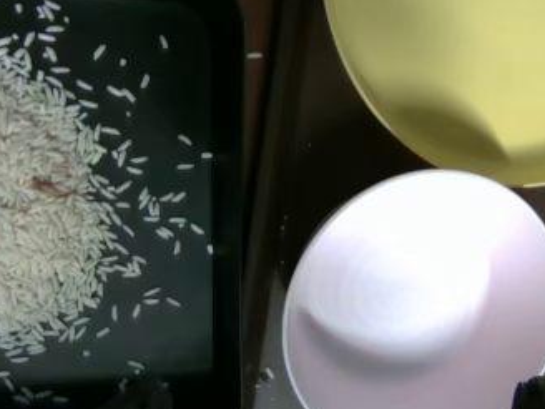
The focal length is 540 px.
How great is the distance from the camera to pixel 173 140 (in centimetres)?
23.1

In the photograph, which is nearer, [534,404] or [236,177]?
[534,404]

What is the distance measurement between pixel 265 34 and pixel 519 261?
0.147 m

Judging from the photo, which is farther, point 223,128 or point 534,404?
point 223,128

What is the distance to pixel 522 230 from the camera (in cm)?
21.3

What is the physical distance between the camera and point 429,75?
9.37 inches

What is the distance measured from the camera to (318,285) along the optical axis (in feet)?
0.791

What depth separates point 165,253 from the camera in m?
0.238

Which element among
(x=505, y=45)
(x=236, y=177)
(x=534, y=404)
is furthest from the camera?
(x=505, y=45)

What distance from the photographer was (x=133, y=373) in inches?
9.62

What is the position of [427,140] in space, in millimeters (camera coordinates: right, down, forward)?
(69, -28, 234)

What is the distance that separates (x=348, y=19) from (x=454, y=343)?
15.8cm

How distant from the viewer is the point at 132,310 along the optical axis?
24.0 cm

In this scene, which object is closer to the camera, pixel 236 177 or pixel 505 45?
pixel 236 177

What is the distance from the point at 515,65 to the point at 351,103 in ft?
0.268

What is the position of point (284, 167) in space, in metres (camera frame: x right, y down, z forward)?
(0.006, -0.016, 0.238)

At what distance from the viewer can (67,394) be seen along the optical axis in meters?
0.242

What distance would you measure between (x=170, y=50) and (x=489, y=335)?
0.622ft

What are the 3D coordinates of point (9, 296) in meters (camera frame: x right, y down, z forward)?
(-0.105, 0.037, 0.231)

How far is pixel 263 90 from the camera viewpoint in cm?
23.2

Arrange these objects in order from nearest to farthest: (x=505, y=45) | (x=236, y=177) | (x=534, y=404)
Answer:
(x=534, y=404) < (x=236, y=177) < (x=505, y=45)

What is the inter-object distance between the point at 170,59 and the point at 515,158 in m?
0.161

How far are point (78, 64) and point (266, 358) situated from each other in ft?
0.486
